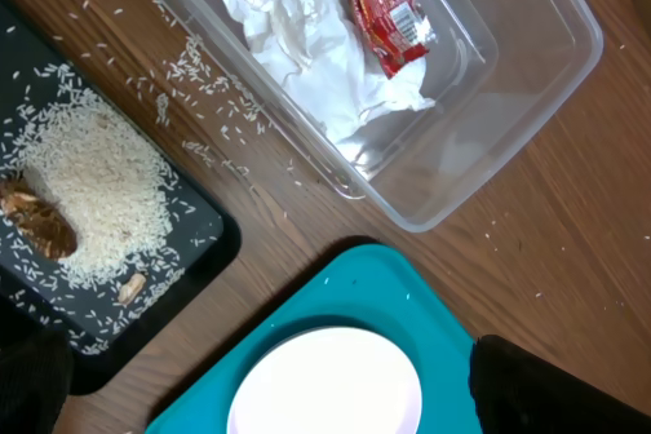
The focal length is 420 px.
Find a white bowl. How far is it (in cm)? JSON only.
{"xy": [332, 384], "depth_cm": 39.3}
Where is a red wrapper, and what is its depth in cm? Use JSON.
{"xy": [390, 18], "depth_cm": 31.4}
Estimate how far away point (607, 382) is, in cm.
47.6
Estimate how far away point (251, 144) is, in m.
0.34
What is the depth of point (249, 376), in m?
0.36
